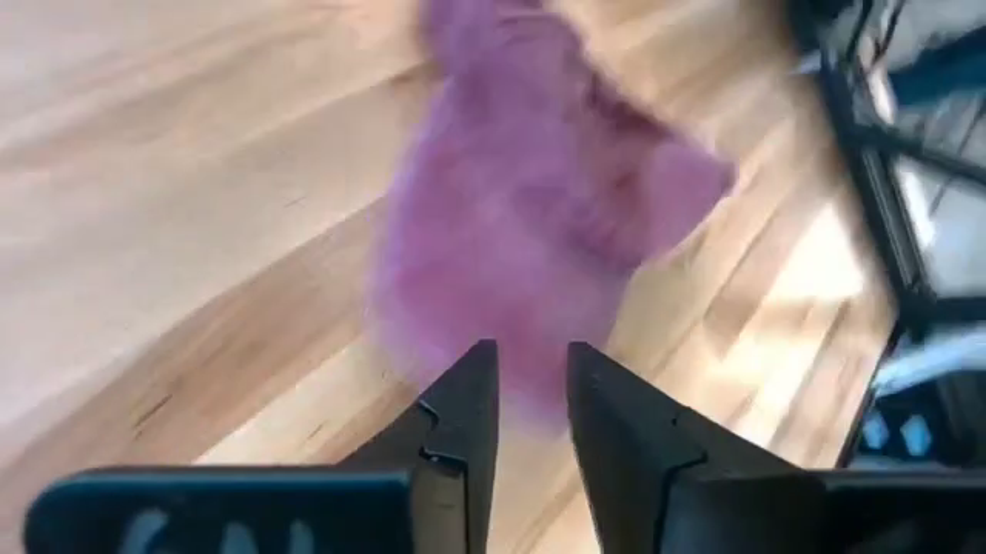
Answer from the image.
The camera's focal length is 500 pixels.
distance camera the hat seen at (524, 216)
Approximately 252 millimeters.

